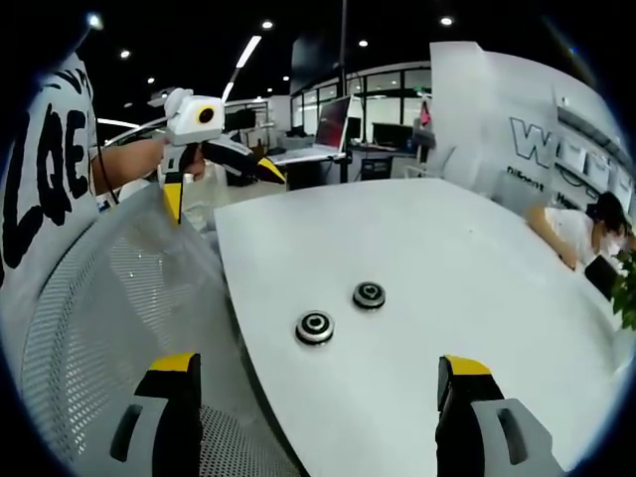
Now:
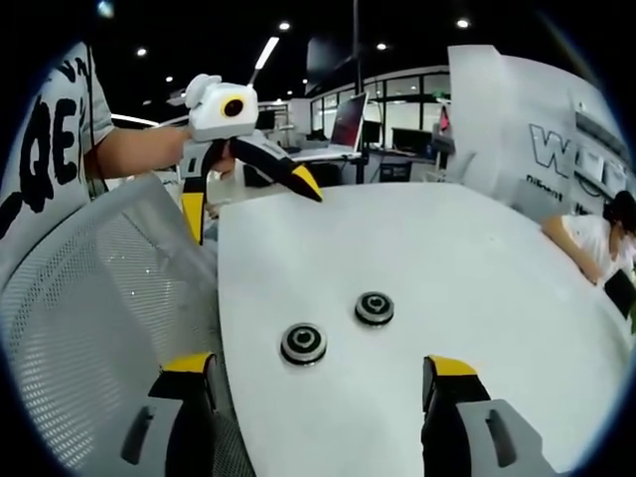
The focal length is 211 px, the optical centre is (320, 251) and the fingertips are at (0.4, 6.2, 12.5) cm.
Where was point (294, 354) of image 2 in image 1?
[308, 335]
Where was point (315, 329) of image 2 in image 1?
[324, 315]
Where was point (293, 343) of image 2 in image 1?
[307, 326]
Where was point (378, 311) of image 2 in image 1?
[372, 297]
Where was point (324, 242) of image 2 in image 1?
[318, 240]
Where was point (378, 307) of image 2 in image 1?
[372, 294]
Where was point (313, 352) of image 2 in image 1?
[323, 333]
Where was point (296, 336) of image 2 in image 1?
[309, 321]
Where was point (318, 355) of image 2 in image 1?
[328, 336]
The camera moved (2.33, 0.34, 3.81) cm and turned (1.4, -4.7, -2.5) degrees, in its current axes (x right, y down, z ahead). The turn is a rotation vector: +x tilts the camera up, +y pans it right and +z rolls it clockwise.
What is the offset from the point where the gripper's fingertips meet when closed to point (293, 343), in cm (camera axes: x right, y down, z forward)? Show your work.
In image 1: (307, 326)
Lens distortion: small
Without the rotation = (307, 326) rotated by (-1.4, 4.7, 2.5) degrees = (321, 331)
Disparity in x = 321 - 293 = 28 px
Pixels from centre = 321 - 320 = 1 px
Depth = (focal length * move right - pixels from centre * move ahead) / disparity = (211 * 2.33 - 1 * 3.81) / 28 = (491.63 - 3.81) / 28 = 487.82 / 28 = 17.4 cm
Right of the camera: about -2.4 cm
Down from the camera: about 8.2 cm
Offset = (right, down, depth) - fingertips = (-2.4, 8.2, 17.4) - (0.4, 6.2, 12.5) = (-2.8, 2.0, 4.9) cm
If I closed now, would that point be between the fingertips? no
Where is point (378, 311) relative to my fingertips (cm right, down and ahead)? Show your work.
In image 1: (372, 297)
Lens distortion: too large to triangulate
Depth by eye: about 20.8 cm
Right of the camera: about 6.0 cm
Down from the camera: about 6.3 cm
Offset = (right, down, depth) - fingertips = (6.0, 6.3, 20.8) - (0.4, 6.2, 12.5) = (5.6, 0.1, 8.3) cm
If I closed now, would that point be between the fingertips? no
